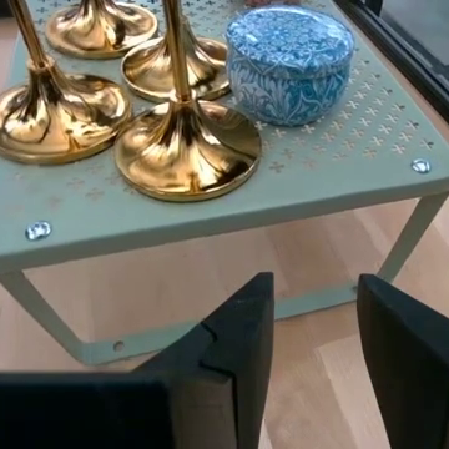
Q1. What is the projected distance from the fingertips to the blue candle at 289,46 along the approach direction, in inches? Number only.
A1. 4.2

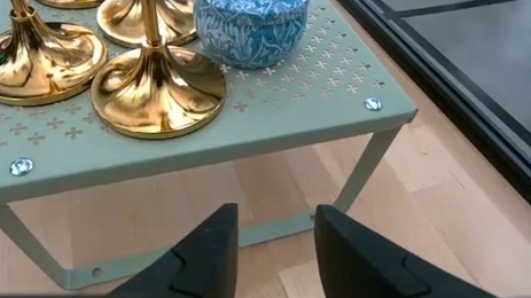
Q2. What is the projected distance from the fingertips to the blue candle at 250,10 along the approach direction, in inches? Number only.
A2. 3.8

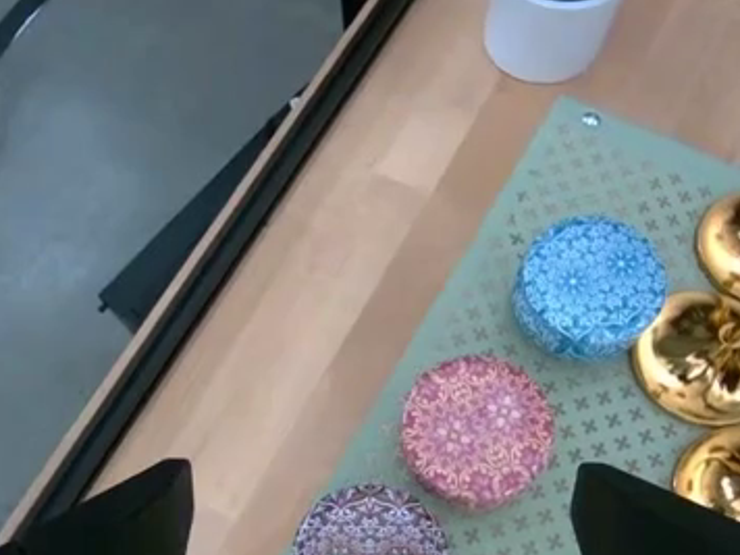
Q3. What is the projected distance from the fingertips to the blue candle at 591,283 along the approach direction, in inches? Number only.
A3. 7.7

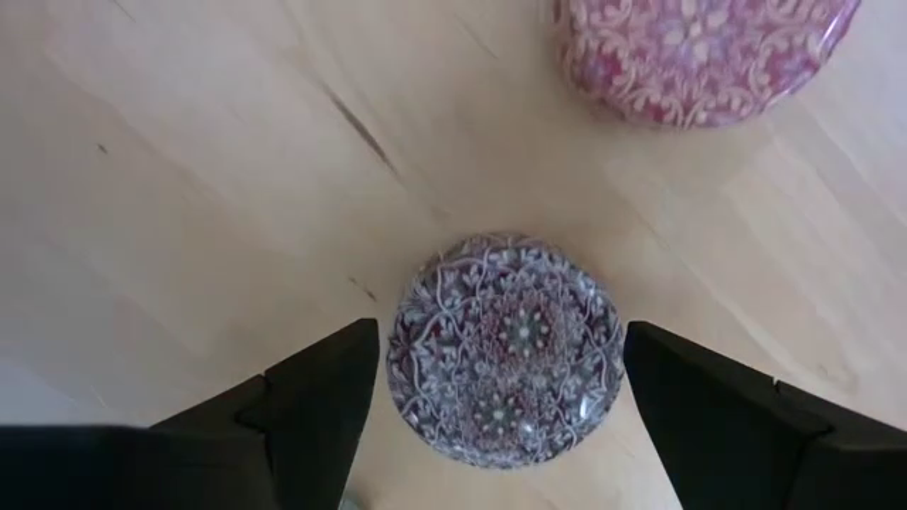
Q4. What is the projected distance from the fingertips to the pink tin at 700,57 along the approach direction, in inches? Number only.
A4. 0.6

